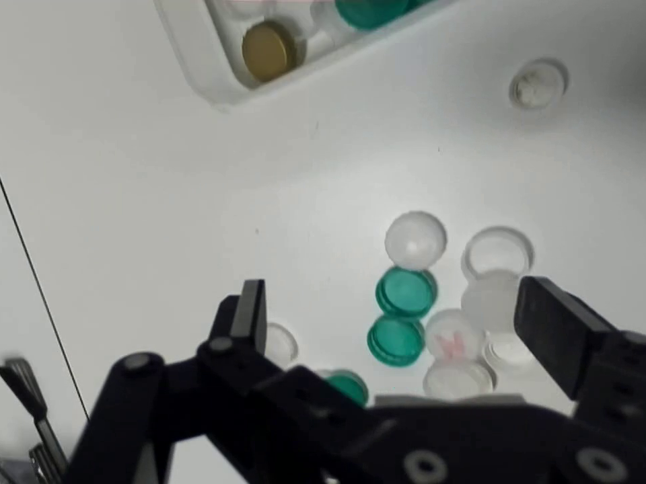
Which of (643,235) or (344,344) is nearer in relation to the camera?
(643,235)

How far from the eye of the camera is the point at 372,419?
8.3cm

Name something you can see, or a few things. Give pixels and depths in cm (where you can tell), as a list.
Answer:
- gold cap (268, 51): 29.6 cm
- clear container (194, 60)
- lone white cap (538, 83): 26.5 cm

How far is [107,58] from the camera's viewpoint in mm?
365

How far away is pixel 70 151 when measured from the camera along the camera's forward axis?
1.352 feet

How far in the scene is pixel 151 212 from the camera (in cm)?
39.9

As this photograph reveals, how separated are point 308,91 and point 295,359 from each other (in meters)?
0.22

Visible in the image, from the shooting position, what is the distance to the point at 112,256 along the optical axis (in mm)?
434

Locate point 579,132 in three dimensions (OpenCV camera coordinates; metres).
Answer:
(0.143, -0.062, 0.265)

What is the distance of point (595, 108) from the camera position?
0.850ft

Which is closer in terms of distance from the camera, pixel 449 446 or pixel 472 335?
pixel 449 446

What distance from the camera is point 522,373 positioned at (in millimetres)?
322

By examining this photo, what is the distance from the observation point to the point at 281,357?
38.9cm

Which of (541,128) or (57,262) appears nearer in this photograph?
(541,128)

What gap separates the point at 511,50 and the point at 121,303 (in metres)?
0.40

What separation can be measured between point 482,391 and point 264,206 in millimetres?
209

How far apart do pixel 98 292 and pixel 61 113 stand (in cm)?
17.7

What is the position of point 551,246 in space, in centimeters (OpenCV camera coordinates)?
(14.0, 0.3, 29.0)
